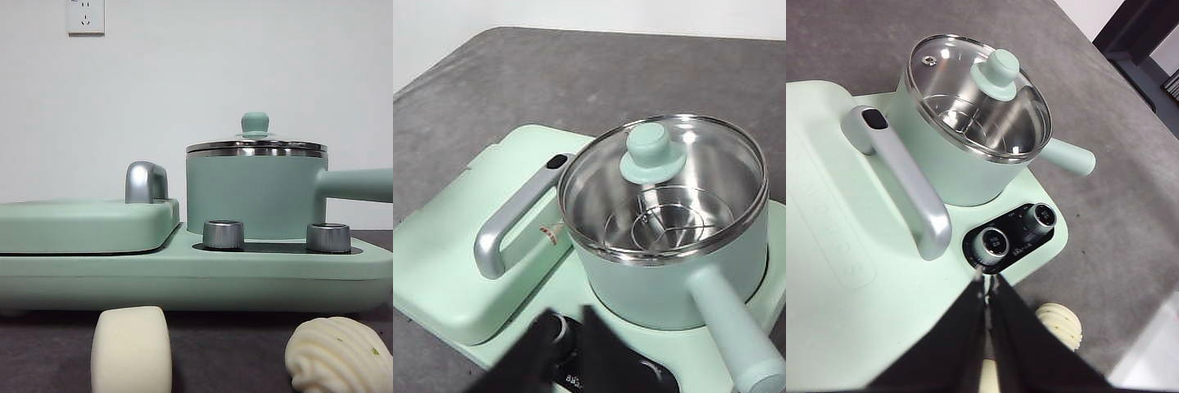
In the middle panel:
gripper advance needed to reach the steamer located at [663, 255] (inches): 7.5
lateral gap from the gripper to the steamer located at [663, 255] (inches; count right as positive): +2.5
